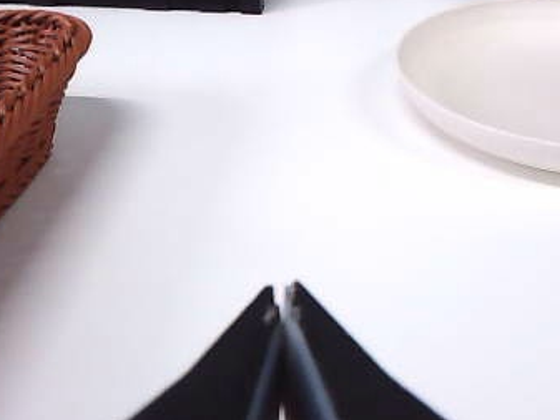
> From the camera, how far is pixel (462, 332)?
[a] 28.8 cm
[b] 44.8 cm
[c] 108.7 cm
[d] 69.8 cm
[a]
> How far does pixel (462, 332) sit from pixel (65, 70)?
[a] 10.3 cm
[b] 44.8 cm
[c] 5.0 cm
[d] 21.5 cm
[d]
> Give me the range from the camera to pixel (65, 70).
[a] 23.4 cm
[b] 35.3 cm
[b]
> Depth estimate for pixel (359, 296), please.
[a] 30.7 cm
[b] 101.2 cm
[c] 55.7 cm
[a]
